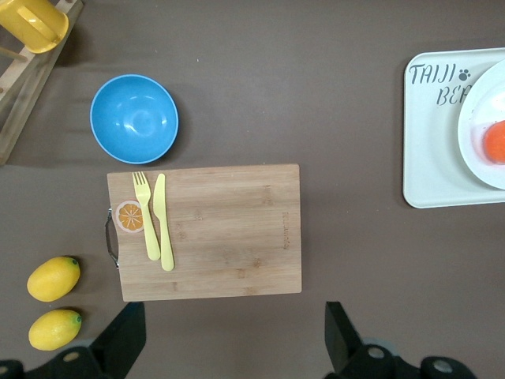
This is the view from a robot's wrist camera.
Query: teleop here, will the blue bowl fit between the pads at 9 centimetres open? Write 1 for yes and 0 for no.
Result: 0
Query: Looking at the picture, what's the actual width of the orange at pixel (129, 213)? No need to be exact. Spell it out.
Result: Five centimetres
Query: Roughly how far is the plate at pixel (483, 110) from the orange at pixel (129, 213) in the actual scene? No need to be exact. Spell it out.
Result: Sixty-five centimetres
Query: What's the as-the-crow-flies distance from the blue bowl at pixel (134, 118) to the cutting board at pixel (233, 216)? No need to be exact. Spell it out.
Result: Twenty-three centimetres
Query: What is the distance between the camera and the blue bowl? No need to be exact. Spell it out.
Result: Fifty centimetres
